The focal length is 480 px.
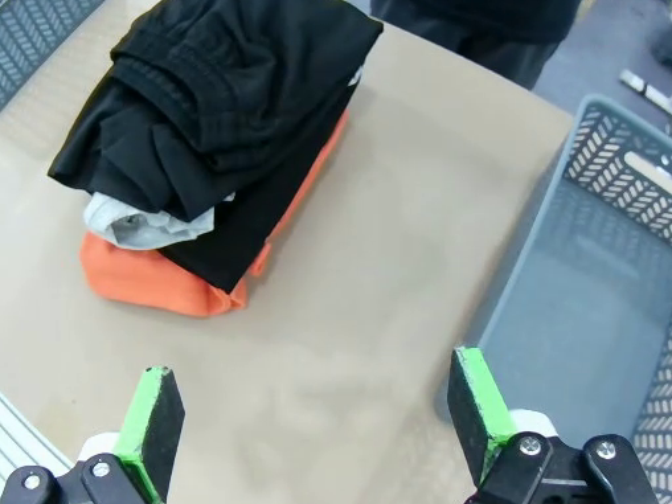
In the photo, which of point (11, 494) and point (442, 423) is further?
point (442, 423)

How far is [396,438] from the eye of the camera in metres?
0.392

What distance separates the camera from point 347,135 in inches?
19.21

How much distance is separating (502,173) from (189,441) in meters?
0.400

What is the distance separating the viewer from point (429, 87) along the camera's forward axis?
51.0 cm

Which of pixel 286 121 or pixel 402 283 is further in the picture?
pixel 402 283

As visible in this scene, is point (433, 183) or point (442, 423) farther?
point (433, 183)

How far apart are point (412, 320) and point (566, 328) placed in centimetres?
15.3

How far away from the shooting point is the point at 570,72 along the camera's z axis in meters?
1.653

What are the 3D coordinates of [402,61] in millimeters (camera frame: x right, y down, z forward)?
(77, -220, 523)

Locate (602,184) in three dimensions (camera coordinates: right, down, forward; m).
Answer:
(0.277, -0.070, 0.444)

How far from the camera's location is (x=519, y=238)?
40.1 centimetres

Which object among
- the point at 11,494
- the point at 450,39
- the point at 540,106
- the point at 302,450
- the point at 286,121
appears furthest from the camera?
the point at 450,39

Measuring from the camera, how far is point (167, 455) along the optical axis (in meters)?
0.111

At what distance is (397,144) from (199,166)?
0.759 ft

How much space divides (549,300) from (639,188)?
151 mm

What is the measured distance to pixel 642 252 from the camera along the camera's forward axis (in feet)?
1.463

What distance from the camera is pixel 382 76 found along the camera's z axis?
0.515m

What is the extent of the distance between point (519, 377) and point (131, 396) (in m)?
0.354

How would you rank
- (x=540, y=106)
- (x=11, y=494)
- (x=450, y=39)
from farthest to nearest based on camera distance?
(x=450, y=39), (x=540, y=106), (x=11, y=494)

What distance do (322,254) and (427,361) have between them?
137 mm

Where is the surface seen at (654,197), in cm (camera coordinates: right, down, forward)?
(32.4, -5.5, 41.3)

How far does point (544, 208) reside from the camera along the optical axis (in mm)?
318
